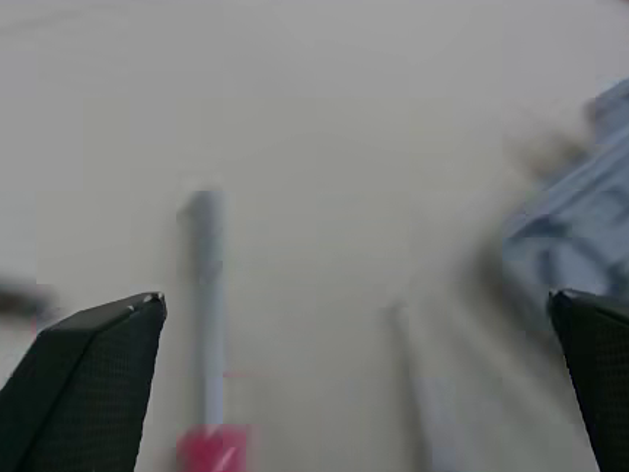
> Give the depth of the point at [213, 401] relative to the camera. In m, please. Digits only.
0.180
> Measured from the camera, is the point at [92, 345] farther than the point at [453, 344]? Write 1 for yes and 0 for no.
0
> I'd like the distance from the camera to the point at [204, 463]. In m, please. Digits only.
0.163
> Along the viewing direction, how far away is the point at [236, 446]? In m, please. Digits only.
0.169
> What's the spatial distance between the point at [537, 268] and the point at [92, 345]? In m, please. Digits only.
0.186
